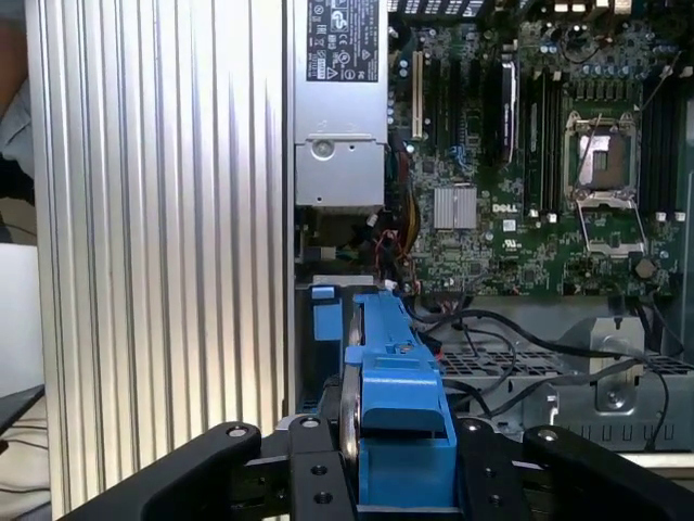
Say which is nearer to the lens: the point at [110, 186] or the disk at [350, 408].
disk at [350, 408]

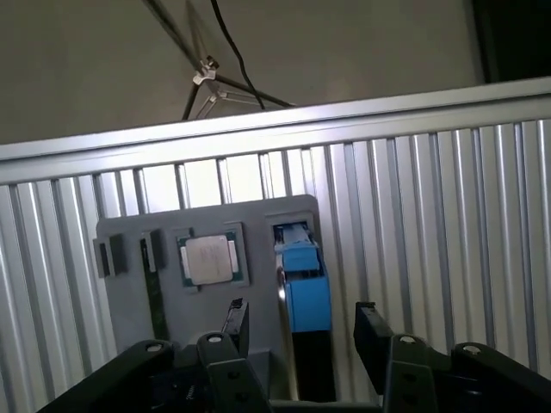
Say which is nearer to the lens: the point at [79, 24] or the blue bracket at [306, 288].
blue bracket at [306, 288]

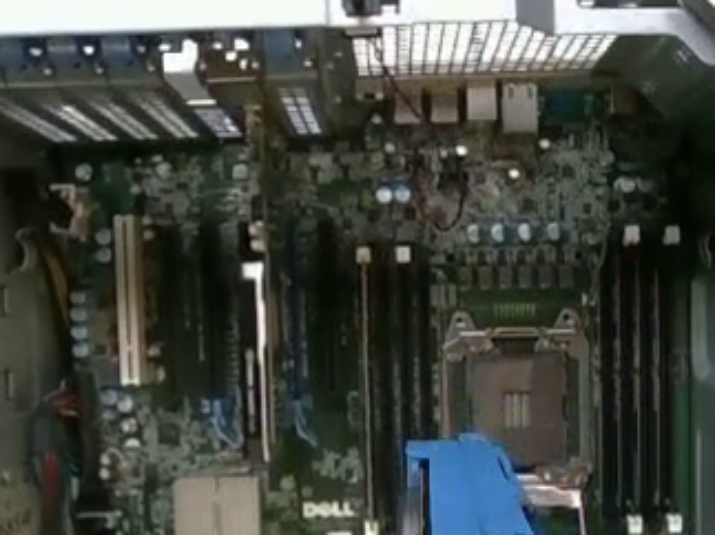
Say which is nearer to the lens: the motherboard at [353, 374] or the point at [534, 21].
point at [534, 21]

